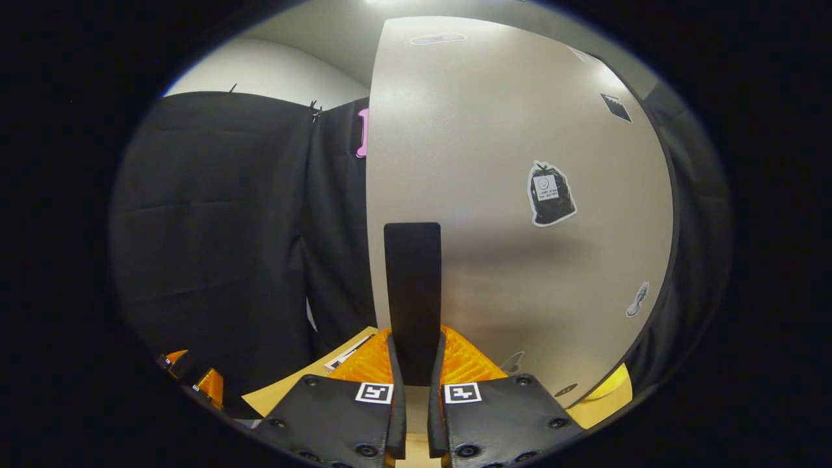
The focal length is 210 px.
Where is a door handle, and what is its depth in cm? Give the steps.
Location: (412, 292)
Edges: (389, 305), (441, 303)
Span in pixels = √((441 − 389)² + (305 − 303)²) = 52 px
Real span ≈ 2.9 cm
Distance = focal length × real span / span in pixels = 210 × 2.9 / 52 = 11.7 cm
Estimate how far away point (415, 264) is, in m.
0.111
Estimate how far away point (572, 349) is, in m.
0.146
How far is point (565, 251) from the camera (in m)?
0.142
